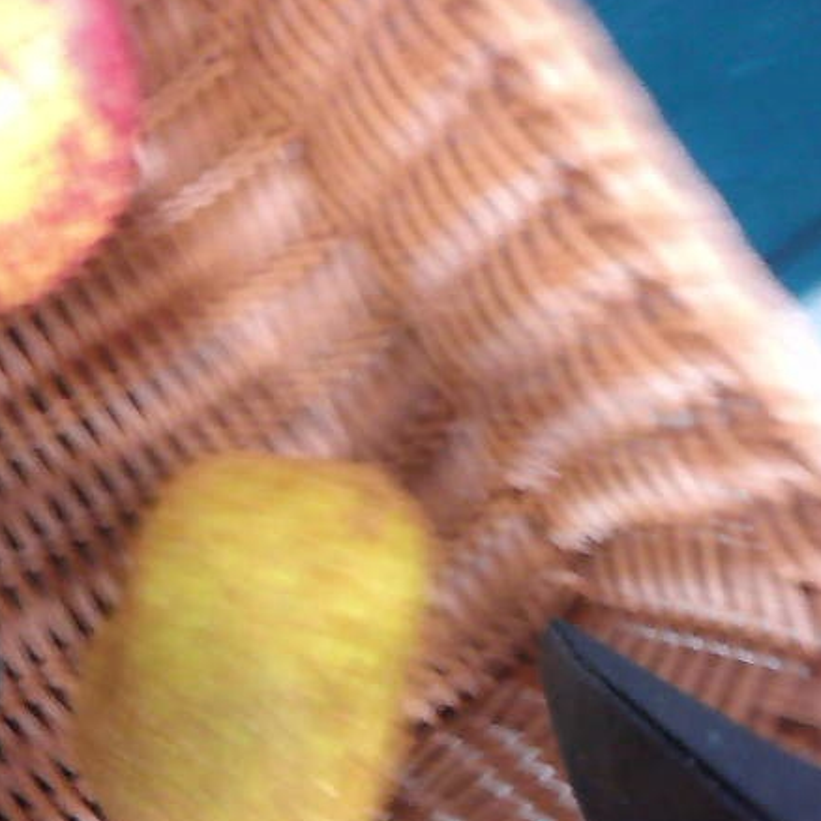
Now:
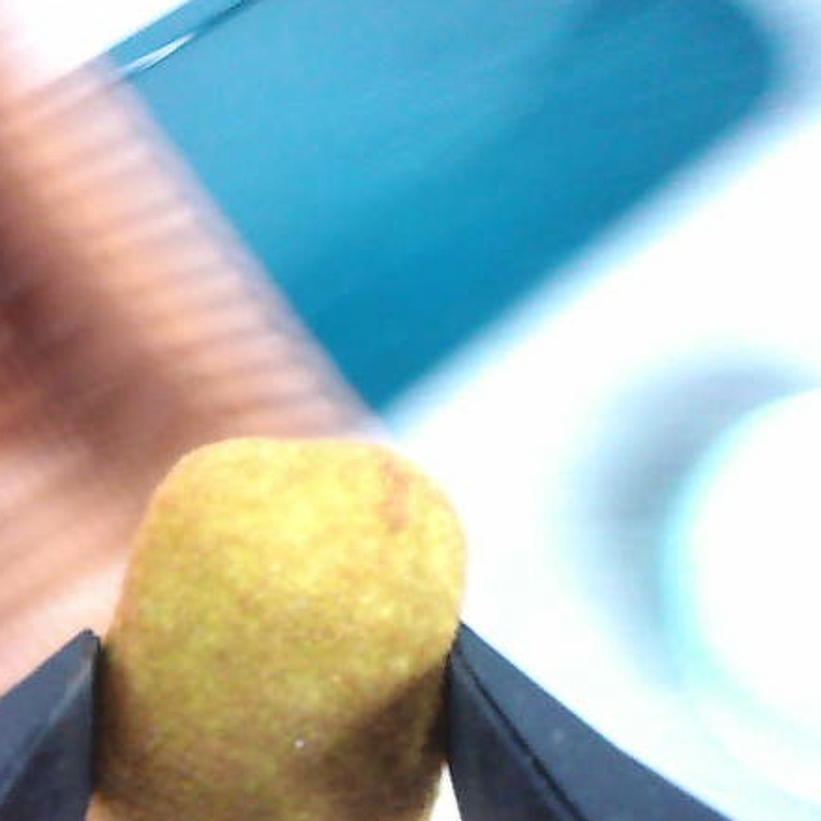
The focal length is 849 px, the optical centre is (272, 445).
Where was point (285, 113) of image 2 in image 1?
out of view
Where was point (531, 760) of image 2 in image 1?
on the gripper
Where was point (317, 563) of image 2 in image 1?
moved
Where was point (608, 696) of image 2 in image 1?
out of view
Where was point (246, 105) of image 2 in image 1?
out of view
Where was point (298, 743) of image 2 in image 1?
moved
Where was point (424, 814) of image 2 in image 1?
moved
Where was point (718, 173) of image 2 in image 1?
out of view
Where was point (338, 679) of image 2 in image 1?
moved
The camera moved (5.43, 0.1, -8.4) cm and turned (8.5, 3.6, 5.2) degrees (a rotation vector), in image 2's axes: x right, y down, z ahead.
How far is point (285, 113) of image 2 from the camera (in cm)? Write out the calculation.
Same point in image 1: out of view, so can't triangulate
Depth ≈ 29.2 cm
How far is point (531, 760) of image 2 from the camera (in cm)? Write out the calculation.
Same point in image 1: it moves with the camera, so can't triangulate
Depth ≈ 8.5 cm
